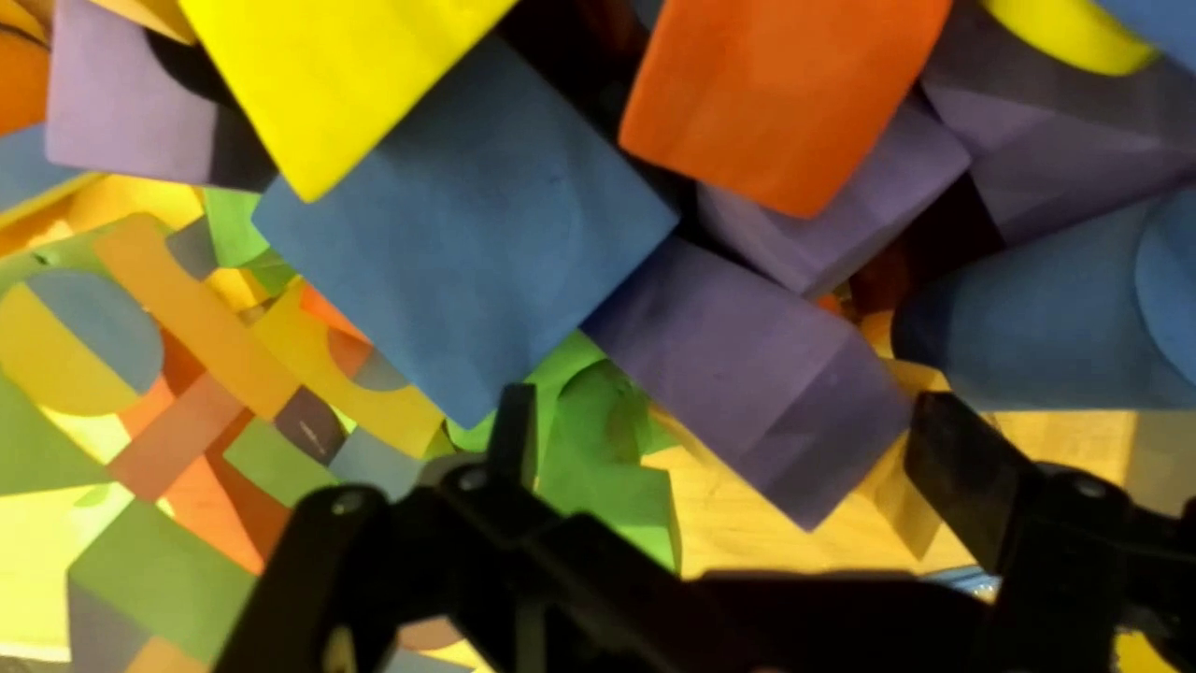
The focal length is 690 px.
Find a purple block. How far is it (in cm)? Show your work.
Location: (761, 370)
Opposite edges: (695, 433), (809, 304)
Span in the image = sqrt((809 - 695)^2 + (433 - 304)^2) = 172 px
True span: about 3.6 cm
Depth = focal length * true span / span in the image = 690 * 3.6 / 172 = 14.4 cm
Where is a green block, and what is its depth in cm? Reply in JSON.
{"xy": [151, 568], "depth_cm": 16.4}
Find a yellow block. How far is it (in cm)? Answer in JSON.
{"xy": [330, 66], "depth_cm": 11.2}
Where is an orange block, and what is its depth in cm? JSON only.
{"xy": [774, 80], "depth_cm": 9.9}
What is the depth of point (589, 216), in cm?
15.1
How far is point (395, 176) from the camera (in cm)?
15.3
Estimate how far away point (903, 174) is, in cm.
12.6
